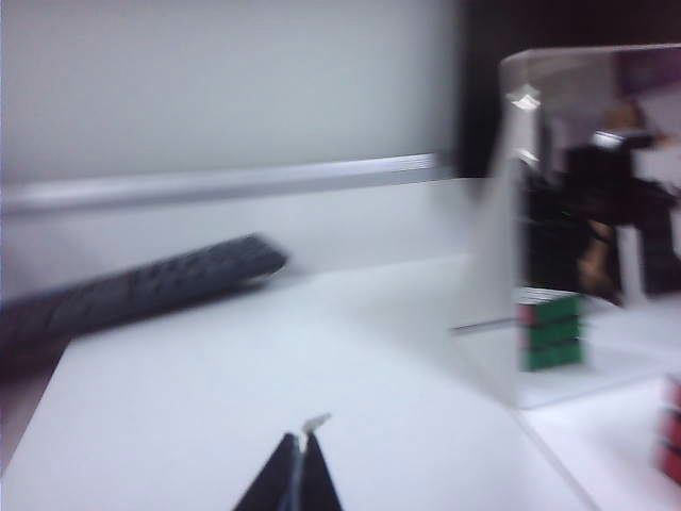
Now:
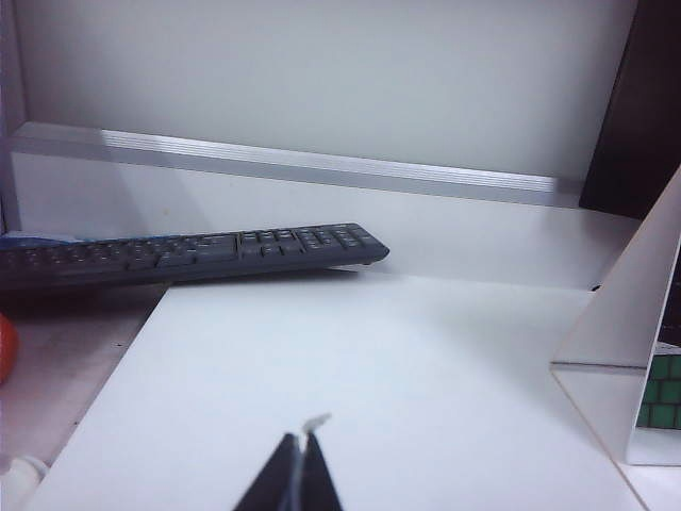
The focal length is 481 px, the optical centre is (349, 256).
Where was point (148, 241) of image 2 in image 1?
[36, 302]
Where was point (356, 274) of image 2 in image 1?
[262, 284]
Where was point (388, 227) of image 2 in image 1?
[287, 230]
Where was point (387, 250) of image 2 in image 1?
[284, 257]
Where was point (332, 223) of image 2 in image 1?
[229, 239]
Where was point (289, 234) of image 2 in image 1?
[187, 260]
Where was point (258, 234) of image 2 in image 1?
[153, 267]
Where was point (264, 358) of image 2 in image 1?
[177, 395]
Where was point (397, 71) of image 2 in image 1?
[261, 79]
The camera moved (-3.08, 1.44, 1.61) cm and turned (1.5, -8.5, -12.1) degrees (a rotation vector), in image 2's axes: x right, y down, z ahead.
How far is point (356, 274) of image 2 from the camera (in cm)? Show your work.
Match in image 1: (262, 284)
Lens distortion: small
Without the rotation = (262, 284) rotated by (-1.5, 8.5, 12.1) degrees = (329, 285)
Disparity in x = 329 − 356 = -27 px
Pixels from centre = 329 − 349 = -20 px
Depth = (focal length × move right − pixels from centre × move ahead) / disparity = (481 × (-3.08) − (-20) × 1.61) / (-27) = (-1481.48 − (-32.2)) / (-27) = -1449.28 / (-27) = 53.7 cm
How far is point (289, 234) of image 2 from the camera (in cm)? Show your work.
Match in image 1: (187, 260)
Lens distortion: small
Without the rotation = (187, 260) rotated by (-1.5, 8.5, 12.1) degrees = (264, 247)
Disparity in x = 264 − 289 = -25 px
Pixels from centre = 264 − 349 = -85 px
Depth = (focal length × move right − pixels from centre × move ahead) / disparity = (481 × (-3.08) − (-85) × 1.61) / (-25) = (-1481.48 − (-136.85)) / (-25) = -1344.63 / (-25) = 53.8 cm
